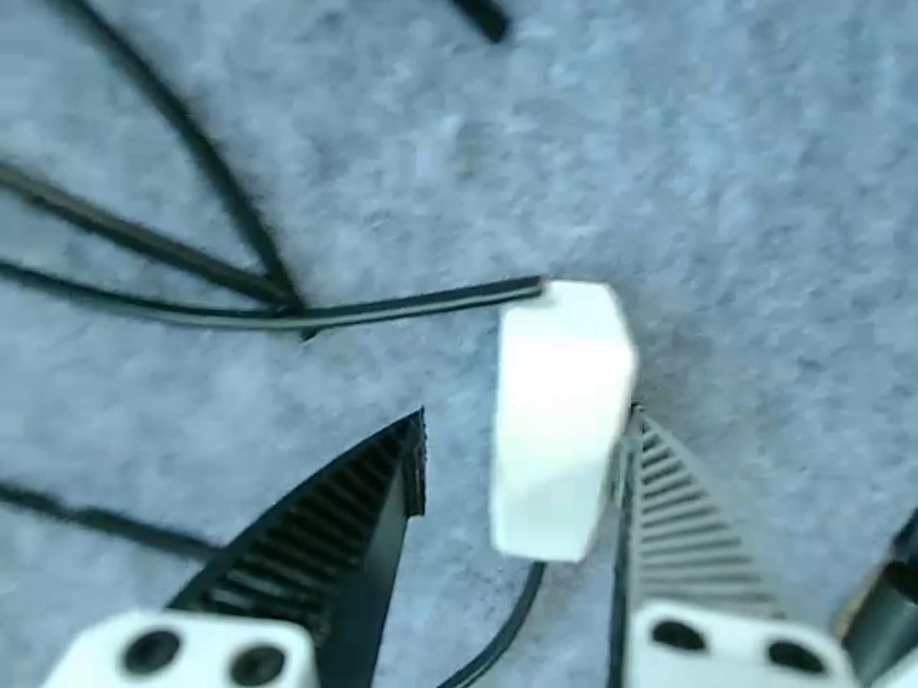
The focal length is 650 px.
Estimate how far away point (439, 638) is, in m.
0.17
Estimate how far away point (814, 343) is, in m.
0.13
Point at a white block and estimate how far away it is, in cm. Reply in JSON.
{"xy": [560, 416], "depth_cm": 11.0}
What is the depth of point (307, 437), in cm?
14.4
